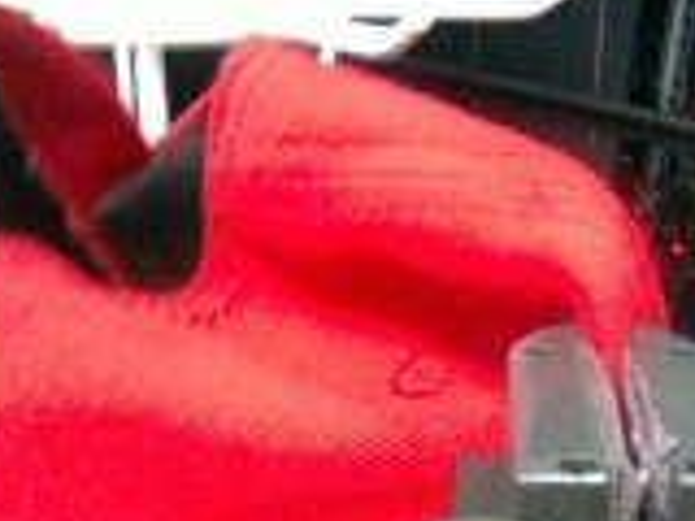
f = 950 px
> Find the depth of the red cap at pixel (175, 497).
Depth: 13cm.
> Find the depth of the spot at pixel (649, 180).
Depth: 199cm.
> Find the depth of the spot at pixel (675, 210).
Depth: 205cm.
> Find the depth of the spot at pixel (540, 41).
Depth: 166cm.
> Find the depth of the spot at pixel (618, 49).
Depth: 157cm.
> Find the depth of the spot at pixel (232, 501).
Depth: 13cm.
